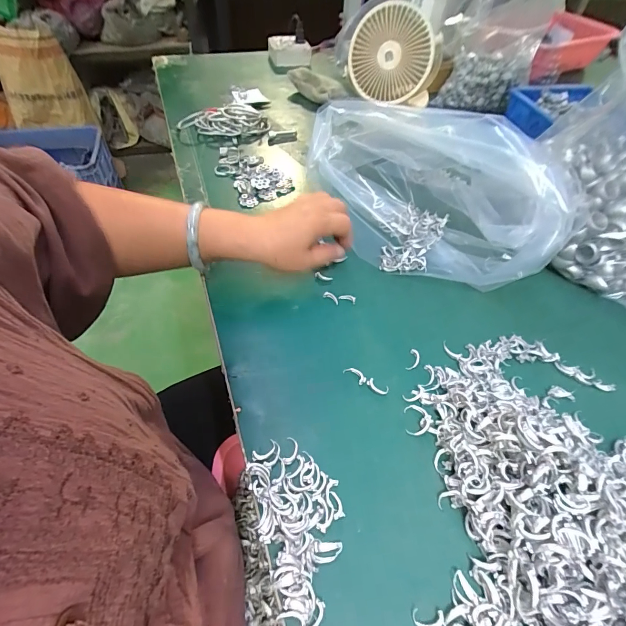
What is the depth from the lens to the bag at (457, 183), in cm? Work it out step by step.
Opposite edges: (306, 175), (577, 203)
Actual size parallel to the image plane ≈ 34.0 cm
Size in the image = √((577 − 306)² + (203 − 175)²) = 272 px
Focal length ≈ 350 px
Depth = focal length × actual size / size in the image = 350 × 34.0 / 272 = 43.8 cm
